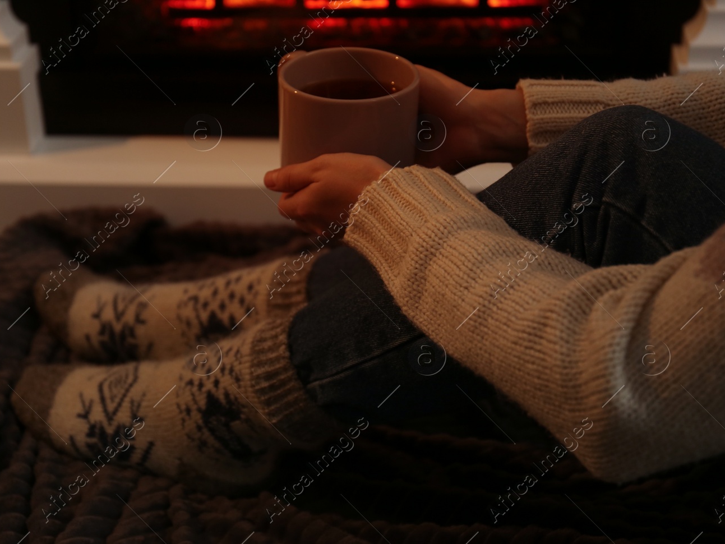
| the sweater cuff at pixel (413, 214) depth (from camera) | 30.2 inches |
| the knitted sock at pixel (180, 411) distance from viewpoint | 36.3 inches |
| viewer distance to the white ceramic mug | 30.8 inches |
